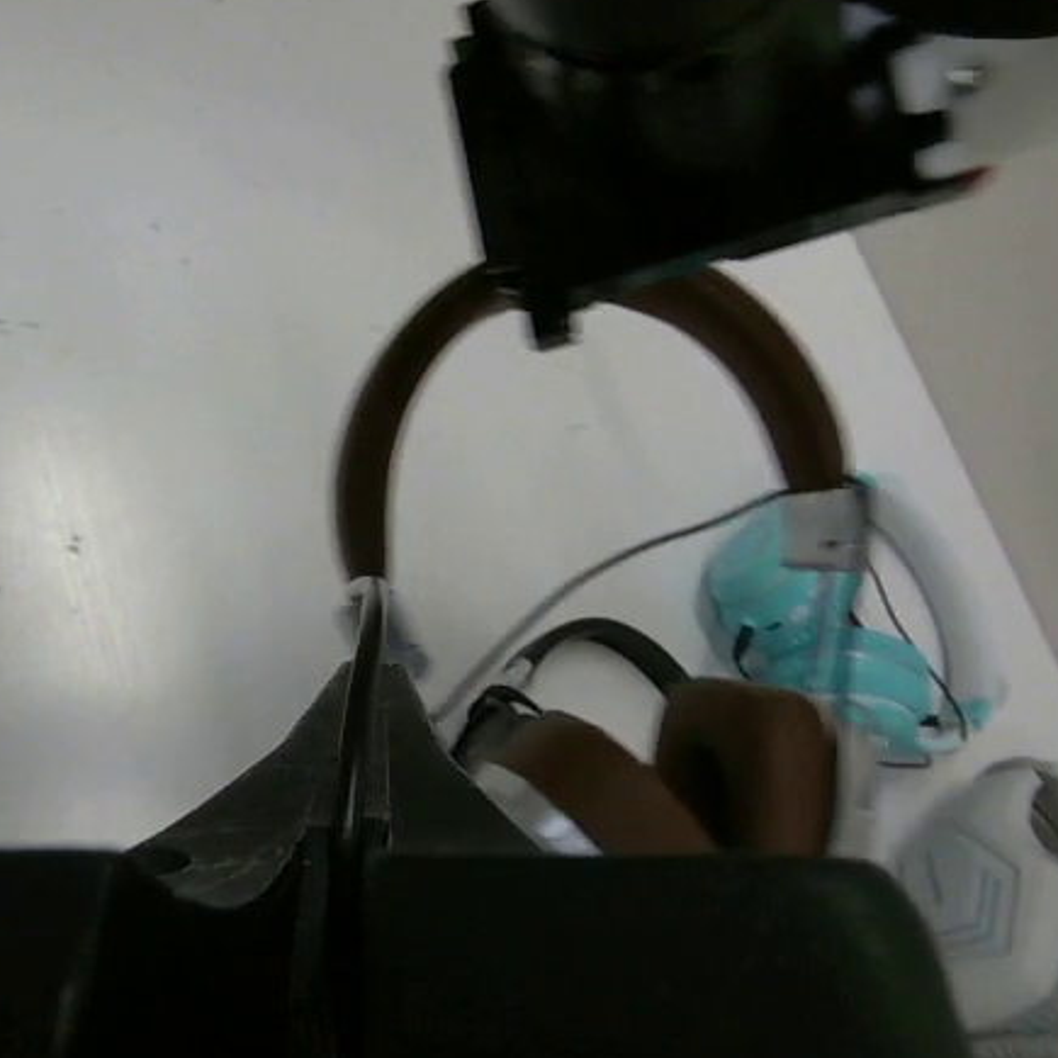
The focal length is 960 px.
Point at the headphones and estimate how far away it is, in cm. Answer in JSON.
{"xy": [769, 614], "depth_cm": 50.7}
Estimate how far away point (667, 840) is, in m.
0.229
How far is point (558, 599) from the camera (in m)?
0.525
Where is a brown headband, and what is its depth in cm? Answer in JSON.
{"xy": [706, 305], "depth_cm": 26.7}
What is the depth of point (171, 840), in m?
0.080
